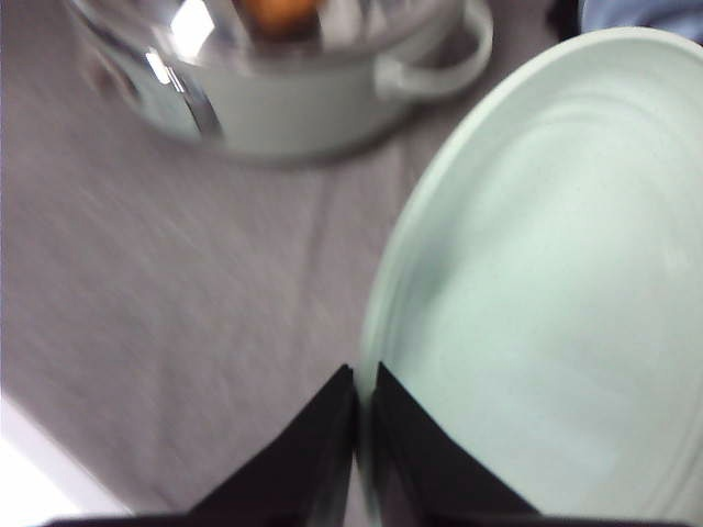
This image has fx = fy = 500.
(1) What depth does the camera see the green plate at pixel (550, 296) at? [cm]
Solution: 15.7
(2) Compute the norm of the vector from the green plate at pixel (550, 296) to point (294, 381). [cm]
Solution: 21.7
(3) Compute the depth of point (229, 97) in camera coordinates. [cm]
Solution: 26.3
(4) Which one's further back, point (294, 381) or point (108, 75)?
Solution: point (294, 381)
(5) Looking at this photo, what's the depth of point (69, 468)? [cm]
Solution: 31.1
